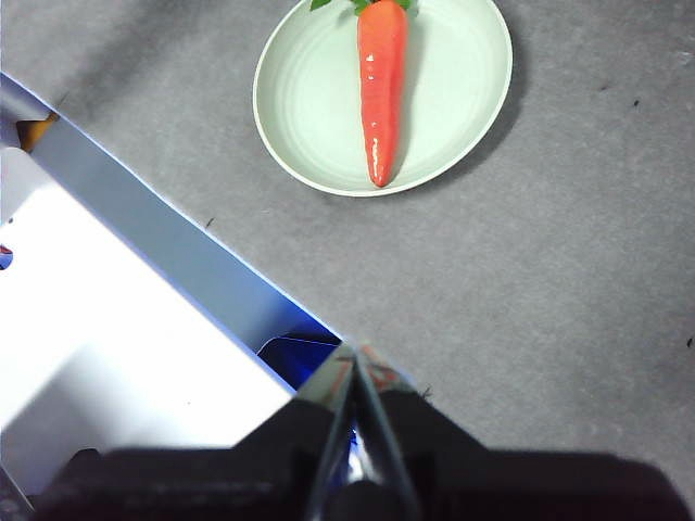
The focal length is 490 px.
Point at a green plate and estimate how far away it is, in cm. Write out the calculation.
Location: (456, 119)
Opposite edges: (253, 98), (504, 98)
Apparent size = 504 - 253 = 251 px
Physical size ≈ 19.2 cm
Distance from the camera = focal length · physical size / apparent size = 490 · 19.2 / 251 = 37.5 cm
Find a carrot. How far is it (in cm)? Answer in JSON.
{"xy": [381, 87], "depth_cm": 36.1}
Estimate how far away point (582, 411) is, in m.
0.301
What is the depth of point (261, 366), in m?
0.373
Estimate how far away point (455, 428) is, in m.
0.087
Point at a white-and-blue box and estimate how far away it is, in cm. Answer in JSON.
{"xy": [130, 337], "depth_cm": 38.8}
